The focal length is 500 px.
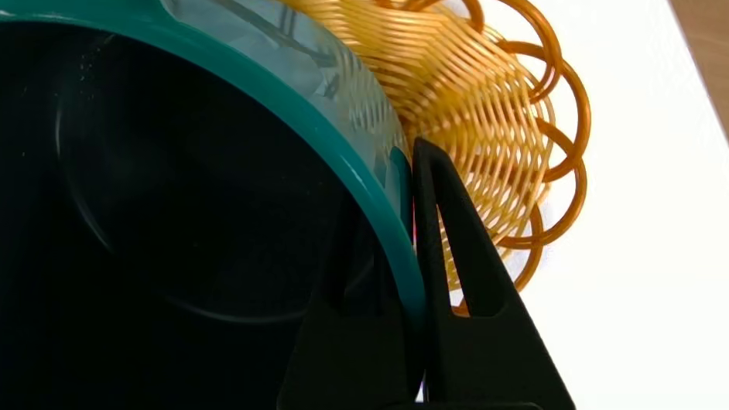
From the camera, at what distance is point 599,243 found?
21.7 cm

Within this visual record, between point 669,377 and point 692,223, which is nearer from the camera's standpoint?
point 692,223

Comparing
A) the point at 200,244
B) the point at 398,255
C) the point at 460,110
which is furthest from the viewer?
the point at 460,110

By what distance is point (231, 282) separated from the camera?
0.119 m

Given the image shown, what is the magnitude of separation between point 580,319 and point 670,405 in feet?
0.241

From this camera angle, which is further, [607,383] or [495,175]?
[607,383]

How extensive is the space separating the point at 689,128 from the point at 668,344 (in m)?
0.100

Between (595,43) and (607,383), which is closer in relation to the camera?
(595,43)

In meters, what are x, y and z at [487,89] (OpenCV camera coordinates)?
(0.039, -0.037, 0.159)

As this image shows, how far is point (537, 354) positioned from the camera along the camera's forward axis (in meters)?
0.054

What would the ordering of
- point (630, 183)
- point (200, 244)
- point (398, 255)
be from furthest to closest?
point (630, 183)
point (200, 244)
point (398, 255)

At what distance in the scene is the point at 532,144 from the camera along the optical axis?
6.35 inches

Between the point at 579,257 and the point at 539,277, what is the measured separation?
18 millimetres

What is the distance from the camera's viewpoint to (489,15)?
184 mm

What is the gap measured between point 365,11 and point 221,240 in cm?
8.4

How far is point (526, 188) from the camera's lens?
6.54 inches

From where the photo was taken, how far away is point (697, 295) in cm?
22.3

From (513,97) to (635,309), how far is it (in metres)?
0.128

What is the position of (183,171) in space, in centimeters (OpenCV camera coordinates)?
(-4.1, -0.8, 11.2)

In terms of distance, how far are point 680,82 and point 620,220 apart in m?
0.059

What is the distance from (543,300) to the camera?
0.741 feet

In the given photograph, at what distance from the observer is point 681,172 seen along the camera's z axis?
0.671 ft

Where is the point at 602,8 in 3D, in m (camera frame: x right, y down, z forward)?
(0.088, -0.073, 0.184)
